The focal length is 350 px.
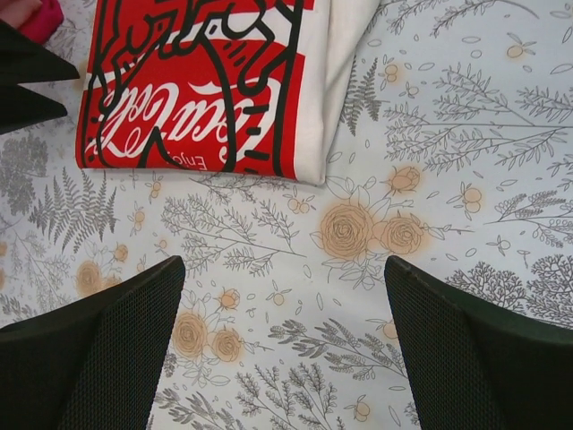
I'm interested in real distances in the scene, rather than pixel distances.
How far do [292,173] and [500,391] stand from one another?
0.21 m

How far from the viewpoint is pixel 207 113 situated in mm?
284

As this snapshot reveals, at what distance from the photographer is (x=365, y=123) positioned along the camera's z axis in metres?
0.27

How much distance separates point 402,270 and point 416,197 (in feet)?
0.43

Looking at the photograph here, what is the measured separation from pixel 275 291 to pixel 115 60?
28.1 cm

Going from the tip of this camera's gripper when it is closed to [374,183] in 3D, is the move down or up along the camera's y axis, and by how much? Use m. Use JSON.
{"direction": "up", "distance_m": 0.045}

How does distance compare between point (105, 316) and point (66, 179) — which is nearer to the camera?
point (105, 316)

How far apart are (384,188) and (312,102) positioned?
3.18 inches

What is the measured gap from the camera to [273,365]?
279mm

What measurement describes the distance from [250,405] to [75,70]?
0.34 meters

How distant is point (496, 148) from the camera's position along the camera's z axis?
227 millimetres

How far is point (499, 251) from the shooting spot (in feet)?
0.73

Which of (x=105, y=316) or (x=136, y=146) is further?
(x=136, y=146)

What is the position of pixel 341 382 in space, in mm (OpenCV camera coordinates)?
(40, 119, 256)

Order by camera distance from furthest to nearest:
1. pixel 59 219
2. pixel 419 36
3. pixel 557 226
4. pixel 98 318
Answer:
pixel 59 219, pixel 419 36, pixel 557 226, pixel 98 318

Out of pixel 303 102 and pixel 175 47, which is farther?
pixel 175 47

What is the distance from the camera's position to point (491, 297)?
221mm

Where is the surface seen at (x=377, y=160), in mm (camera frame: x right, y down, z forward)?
(67, -43, 259)

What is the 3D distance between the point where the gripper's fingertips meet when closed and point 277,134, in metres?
0.14

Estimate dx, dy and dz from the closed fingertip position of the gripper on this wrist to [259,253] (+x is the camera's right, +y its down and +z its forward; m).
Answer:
(-0.022, 0.009, 0.144)

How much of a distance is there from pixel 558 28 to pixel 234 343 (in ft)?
1.05

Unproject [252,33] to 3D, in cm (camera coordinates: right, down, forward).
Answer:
(-2.7, -14.9, 28.1)

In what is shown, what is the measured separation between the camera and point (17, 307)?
42.9cm

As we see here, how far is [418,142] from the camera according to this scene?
24.8 centimetres

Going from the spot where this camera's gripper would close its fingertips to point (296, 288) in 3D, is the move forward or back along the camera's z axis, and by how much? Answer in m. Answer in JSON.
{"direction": "forward", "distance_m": 0.128}

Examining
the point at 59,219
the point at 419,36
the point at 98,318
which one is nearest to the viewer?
the point at 98,318

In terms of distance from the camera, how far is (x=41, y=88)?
0.45m
